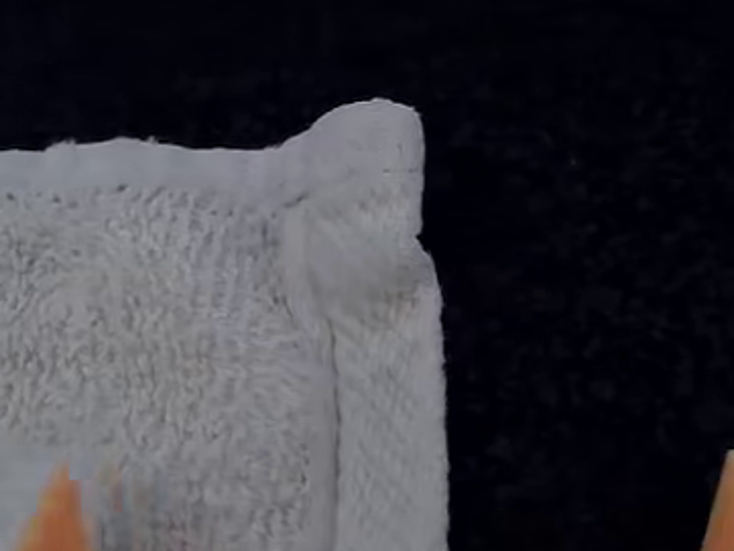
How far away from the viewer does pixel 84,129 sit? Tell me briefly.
Maybe 14.7cm.
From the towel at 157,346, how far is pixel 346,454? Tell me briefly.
They're about 2.6cm apart.
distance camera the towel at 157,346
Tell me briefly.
Roughly 13.0cm.
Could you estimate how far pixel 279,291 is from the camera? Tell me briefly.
I'd estimate 13.1cm.
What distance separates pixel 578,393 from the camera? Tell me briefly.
Roughly 12.2cm.
